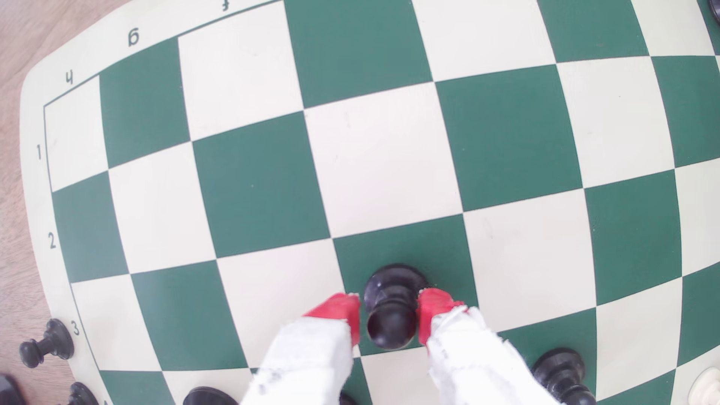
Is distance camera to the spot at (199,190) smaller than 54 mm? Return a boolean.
false
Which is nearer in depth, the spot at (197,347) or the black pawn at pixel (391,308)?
the black pawn at pixel (391,308)
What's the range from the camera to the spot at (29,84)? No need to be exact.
approximately 134 mm
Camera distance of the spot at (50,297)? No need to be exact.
approximately 144 mm
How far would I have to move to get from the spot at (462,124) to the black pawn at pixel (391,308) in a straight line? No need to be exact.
approximately 54 mm
